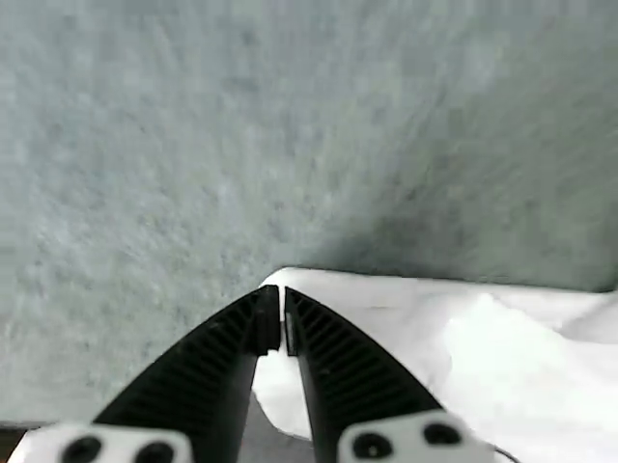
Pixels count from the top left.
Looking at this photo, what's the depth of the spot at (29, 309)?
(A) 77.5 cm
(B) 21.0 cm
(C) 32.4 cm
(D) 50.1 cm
B
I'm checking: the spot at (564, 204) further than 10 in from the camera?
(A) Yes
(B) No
B
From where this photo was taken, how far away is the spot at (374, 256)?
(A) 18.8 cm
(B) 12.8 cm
A
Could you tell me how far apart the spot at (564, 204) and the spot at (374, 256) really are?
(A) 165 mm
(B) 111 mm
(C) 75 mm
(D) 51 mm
C
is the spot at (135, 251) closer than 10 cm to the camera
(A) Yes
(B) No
B
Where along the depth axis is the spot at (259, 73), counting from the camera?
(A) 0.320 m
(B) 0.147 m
B
